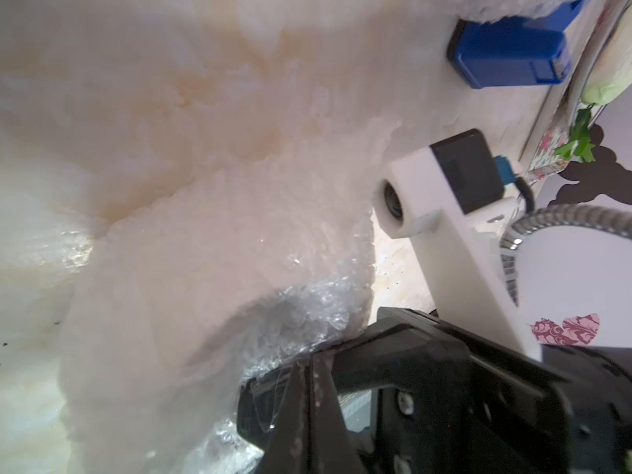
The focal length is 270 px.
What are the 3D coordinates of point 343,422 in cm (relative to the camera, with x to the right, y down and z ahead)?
(0.7, 4.4, 6.8)

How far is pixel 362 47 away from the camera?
0.16m

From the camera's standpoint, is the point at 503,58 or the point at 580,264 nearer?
the point at 503,58

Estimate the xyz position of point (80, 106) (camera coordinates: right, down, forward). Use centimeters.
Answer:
(-8.9, -4.6, 9.4)

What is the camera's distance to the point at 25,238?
0.333 feet

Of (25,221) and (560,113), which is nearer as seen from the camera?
(25,221)

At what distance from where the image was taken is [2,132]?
8.5cm

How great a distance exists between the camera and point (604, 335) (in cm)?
57.5

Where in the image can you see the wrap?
(292, 320)

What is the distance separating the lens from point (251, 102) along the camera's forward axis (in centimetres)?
13.1

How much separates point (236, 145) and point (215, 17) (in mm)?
51

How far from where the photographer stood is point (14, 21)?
0.252 ft

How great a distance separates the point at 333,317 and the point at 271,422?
0.04m

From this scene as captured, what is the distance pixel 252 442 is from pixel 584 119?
55.5cm

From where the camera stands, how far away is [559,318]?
62.3 centimetres

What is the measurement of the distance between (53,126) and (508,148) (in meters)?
0.45

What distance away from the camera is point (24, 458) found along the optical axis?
0.466ft

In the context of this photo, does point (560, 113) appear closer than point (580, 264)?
Yes
